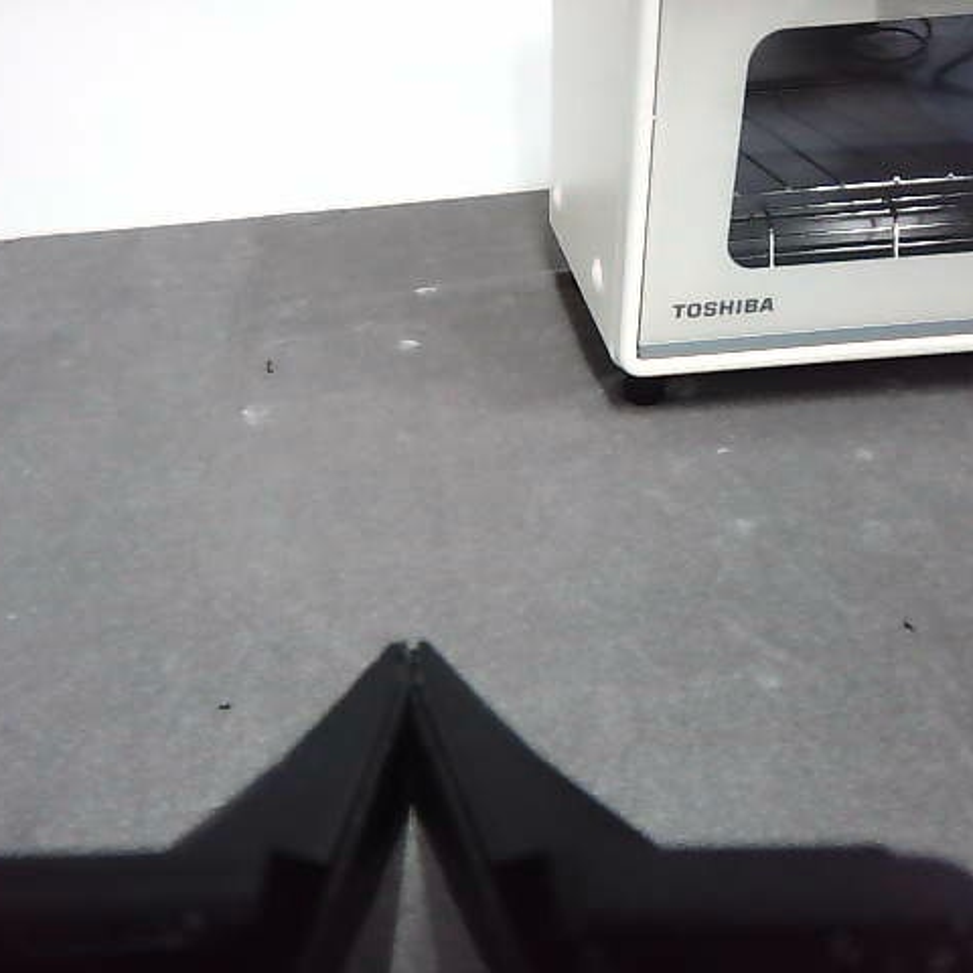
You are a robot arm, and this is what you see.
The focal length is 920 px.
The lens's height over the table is 0.209 meters.
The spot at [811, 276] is 0.062 meters above the table.
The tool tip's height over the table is 0.116 meters.
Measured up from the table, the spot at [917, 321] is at 0.039 meters.
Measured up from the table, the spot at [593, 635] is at 0.000 meters.
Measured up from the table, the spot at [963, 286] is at 0.053 meters.
